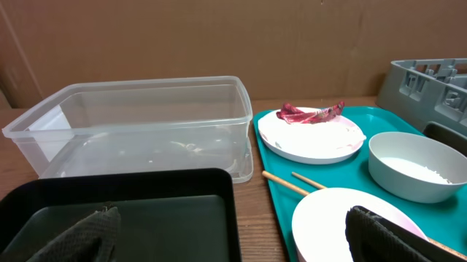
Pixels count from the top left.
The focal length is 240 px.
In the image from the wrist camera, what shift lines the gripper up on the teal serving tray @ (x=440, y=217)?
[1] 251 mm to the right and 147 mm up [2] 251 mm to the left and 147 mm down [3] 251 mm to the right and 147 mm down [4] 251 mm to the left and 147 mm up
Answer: 3
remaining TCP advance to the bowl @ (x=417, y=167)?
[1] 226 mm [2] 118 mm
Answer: 1
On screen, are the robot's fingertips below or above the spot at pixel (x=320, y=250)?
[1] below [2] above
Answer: 2
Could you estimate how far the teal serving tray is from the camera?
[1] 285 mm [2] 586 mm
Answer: 1
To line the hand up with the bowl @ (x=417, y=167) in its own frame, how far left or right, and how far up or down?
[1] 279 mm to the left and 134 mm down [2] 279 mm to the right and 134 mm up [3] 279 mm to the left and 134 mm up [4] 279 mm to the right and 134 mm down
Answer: 4
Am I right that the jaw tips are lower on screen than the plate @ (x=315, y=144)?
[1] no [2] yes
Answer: 2
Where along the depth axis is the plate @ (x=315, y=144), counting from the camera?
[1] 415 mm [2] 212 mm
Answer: 1
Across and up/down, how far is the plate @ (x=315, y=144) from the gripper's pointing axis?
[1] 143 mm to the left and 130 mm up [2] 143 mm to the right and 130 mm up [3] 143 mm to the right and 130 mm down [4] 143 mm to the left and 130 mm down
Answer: 3
